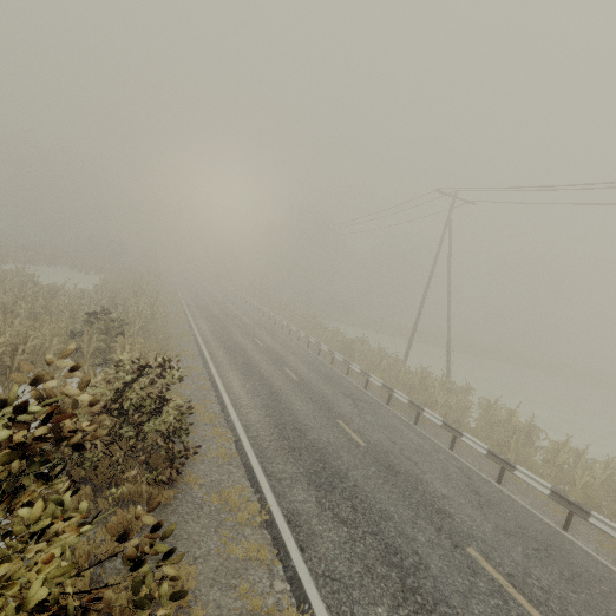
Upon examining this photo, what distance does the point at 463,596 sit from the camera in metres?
6.03

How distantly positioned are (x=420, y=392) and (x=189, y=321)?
50.4ft

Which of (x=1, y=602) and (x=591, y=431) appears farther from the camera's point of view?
(x=591, y=431)

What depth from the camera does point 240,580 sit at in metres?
5.53

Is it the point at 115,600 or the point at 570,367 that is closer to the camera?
the point at 115,600

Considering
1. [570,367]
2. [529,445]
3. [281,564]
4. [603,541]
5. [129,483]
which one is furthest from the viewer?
[570,367]

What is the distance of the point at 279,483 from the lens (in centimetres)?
817

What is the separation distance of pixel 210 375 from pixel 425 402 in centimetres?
1001

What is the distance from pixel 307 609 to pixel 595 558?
7.23m

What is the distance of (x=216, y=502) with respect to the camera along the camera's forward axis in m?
7.24

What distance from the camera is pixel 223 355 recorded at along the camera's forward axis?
1780 cm

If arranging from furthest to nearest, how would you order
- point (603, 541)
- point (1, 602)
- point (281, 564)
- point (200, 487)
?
point (603, 541)
point (200, 487)
point (281, 564)
point (1, 602)

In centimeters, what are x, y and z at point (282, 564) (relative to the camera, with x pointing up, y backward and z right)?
(-426, -602, -42)

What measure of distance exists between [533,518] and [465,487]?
1.65 m

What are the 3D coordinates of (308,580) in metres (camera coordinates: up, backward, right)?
(-4.28, -5.70, 0.01)

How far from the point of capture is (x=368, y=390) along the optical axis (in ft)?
61.8

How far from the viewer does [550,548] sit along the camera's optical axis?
8.20 m

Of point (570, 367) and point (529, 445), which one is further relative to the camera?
point (570, 367)
